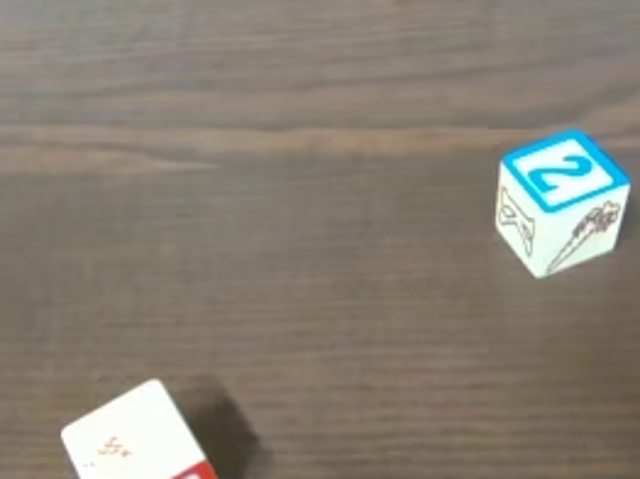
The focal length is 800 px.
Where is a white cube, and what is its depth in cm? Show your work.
Position in the image: (563, 196)
Opposite edges: (499, 226), (624, 175)
Size in pixels = sqrt((624 - 499)**2 + (226 - 175)**2) = 135 px
Physical size ~ 4.2 cm
Distance from the camera = focal length * physical size / size in pixels = 800 * 4.2 / 135 = 24.9 cm
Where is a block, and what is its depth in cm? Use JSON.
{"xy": [140, 460], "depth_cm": 20.6}
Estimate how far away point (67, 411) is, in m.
0.250
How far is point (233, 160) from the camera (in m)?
0.309
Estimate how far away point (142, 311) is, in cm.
27.0
